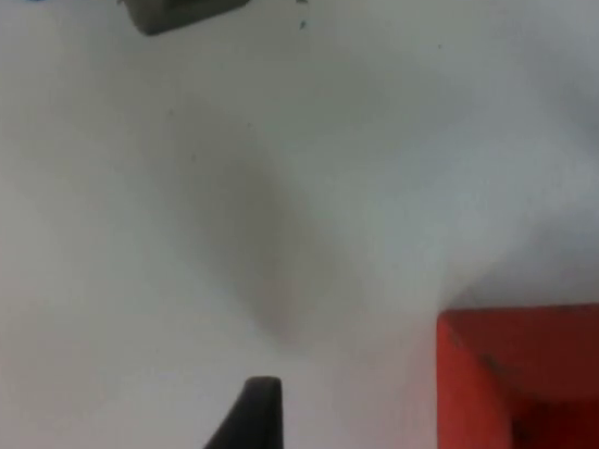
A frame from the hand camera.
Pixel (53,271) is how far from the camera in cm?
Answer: 14.7
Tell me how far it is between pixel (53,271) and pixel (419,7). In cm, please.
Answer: 9.6
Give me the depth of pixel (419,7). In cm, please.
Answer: 14.0
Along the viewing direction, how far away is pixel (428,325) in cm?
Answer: 14.9
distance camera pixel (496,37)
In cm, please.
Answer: 14.0
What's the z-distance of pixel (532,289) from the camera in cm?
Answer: 14.8
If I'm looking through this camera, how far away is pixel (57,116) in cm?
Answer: 14.3
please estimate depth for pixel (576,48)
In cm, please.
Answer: 14.1
